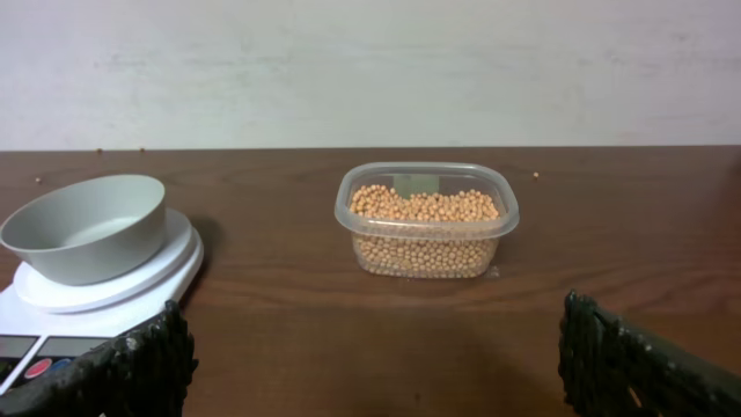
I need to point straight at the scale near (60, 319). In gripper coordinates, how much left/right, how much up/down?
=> 24 centimetres to the left; 13 centimetres down
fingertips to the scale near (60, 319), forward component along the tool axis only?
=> 16 centimetres
